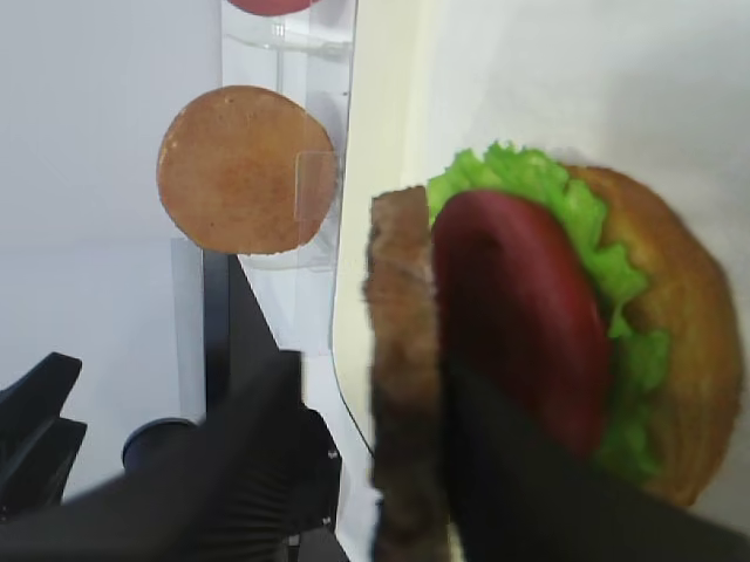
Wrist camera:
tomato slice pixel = x=522, y=317
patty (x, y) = x=404, y=388
